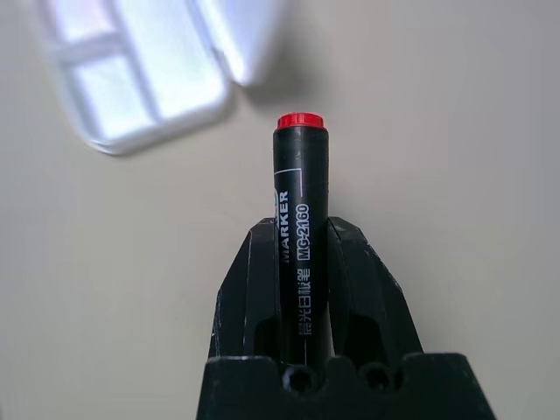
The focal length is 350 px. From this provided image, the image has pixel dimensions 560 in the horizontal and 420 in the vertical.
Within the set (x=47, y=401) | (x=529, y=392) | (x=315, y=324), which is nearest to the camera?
(x=315, y=324)

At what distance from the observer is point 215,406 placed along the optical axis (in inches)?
2.17

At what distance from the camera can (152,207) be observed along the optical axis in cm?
19.1

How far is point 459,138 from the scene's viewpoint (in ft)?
0.70

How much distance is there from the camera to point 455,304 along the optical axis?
7.85 inches

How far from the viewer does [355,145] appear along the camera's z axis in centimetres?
20.8

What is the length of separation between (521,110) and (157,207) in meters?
0.23

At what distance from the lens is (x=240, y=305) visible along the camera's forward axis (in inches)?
3.18

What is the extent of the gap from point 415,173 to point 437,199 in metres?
0.02

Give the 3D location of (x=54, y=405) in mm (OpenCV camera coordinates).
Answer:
(-110, 98, 170)

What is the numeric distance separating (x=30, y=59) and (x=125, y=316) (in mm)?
155

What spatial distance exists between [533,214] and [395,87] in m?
0.12

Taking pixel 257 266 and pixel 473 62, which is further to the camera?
pixel 473 62

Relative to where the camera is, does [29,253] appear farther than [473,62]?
No

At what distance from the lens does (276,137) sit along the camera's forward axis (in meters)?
0.11

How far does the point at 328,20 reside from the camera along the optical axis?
0.22 metres

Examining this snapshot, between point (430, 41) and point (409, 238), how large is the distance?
13.0 centimetres

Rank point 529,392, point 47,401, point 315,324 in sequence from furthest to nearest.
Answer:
point 529,392, point 47,401, point 315,324

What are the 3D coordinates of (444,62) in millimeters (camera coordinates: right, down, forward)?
(109, -95, 221)

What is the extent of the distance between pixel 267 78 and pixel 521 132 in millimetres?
166

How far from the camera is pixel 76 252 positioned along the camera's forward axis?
0.18 metres

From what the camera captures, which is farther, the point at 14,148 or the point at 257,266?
the point at 14,148

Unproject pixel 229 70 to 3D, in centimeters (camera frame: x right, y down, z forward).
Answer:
(-2.5, -7.8, 19.3)
